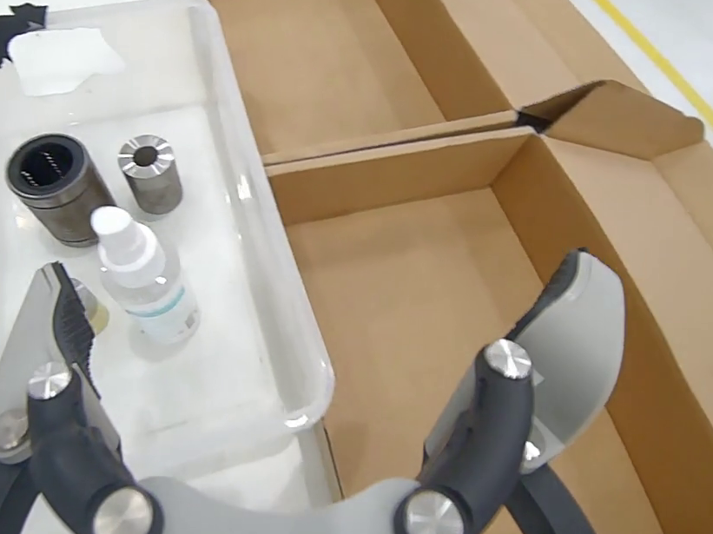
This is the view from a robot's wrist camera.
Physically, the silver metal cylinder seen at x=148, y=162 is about 6 cm in length.
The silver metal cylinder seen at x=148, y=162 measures 4 cm across.
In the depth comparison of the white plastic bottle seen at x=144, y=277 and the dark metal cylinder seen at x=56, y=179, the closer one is the white plastic bottle.
